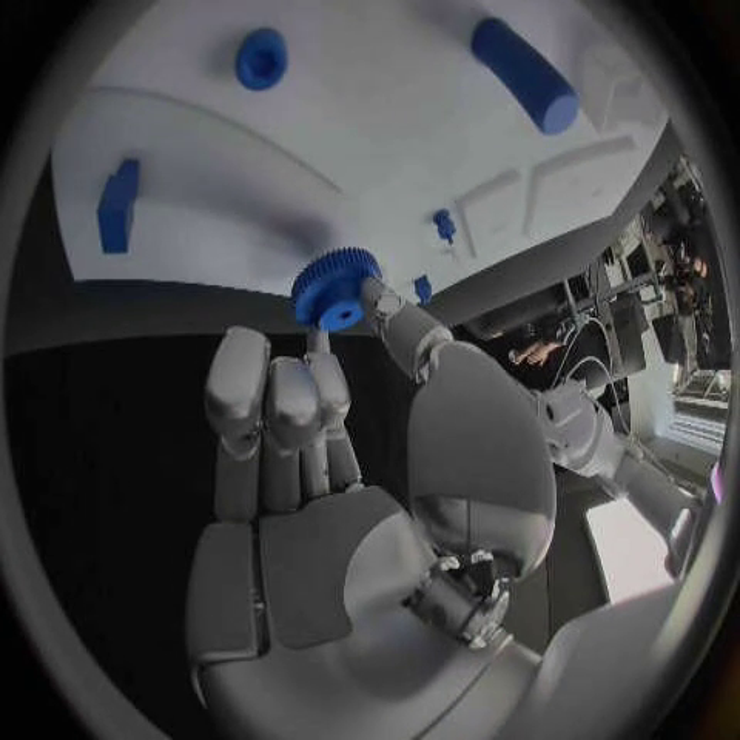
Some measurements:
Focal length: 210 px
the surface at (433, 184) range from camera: 4 in
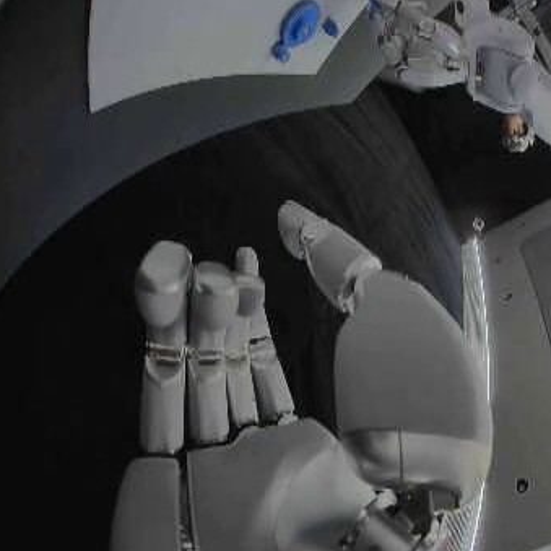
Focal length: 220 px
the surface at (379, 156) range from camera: 58 in
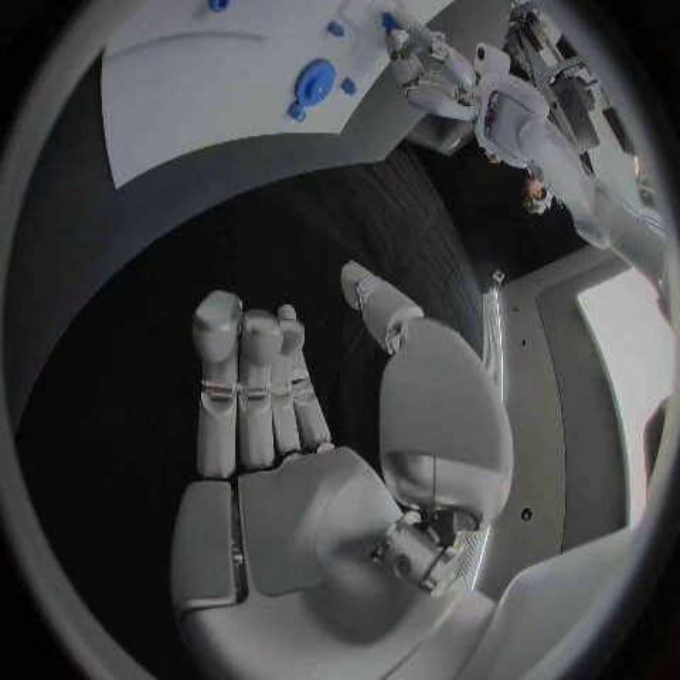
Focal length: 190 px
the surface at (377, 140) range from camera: 19 in
